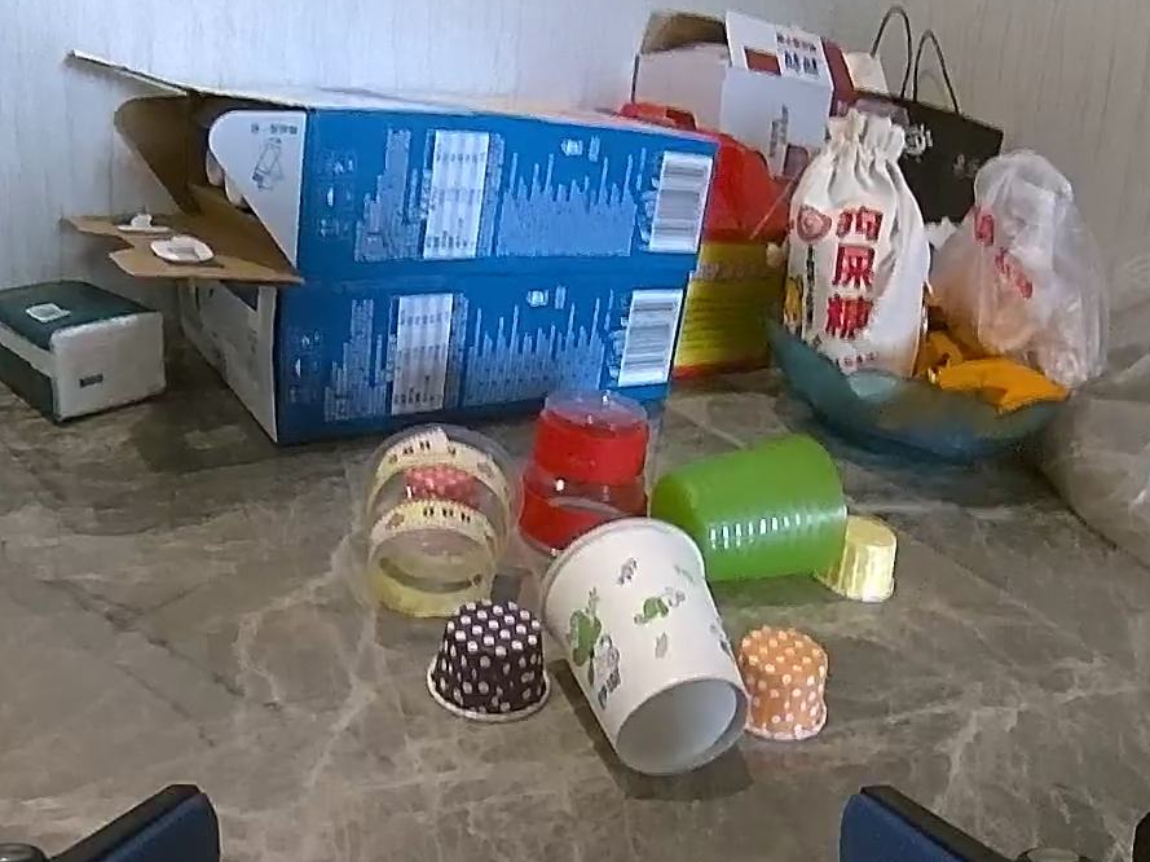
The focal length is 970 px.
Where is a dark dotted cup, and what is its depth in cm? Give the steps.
Pixel: (488, 660)
Opposite edges: (488, 599), (488, 722)
Size in pixels = 722 - 599 = 123 px
Physical size ≈ 4.9 cm
Depth = focal length · physical size / size in pixels = 970 · 4.9 / 123 = 38.6 cm
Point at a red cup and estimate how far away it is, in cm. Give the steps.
Pixel: (589, 473)
Opposite edges: (524, 471), (644, 478)
Size in pixels = √((644 - 524)² + (478 - 471)²) = 120 px
Physical size ≈ 6.0 cm
Depth = focal length · physical size / size in pixels = 970 · 6.0 / 120 = 48.5 cm
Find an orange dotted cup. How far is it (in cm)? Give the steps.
Pixel: (783, 682)
Opposite edges: (783, 628), (783, 742)
Size in pixels = 742 - 628 = 114 px
Physical size ≈ 4.8 cm
Depth = focal length · physical size / size in pixels = 970 · 4.8 / 114 = 40.8 cm
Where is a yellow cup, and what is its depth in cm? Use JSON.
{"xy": [867, 557], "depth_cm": 48.5}
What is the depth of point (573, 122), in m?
0.566
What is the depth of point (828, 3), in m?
0.958
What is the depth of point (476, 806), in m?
0.334
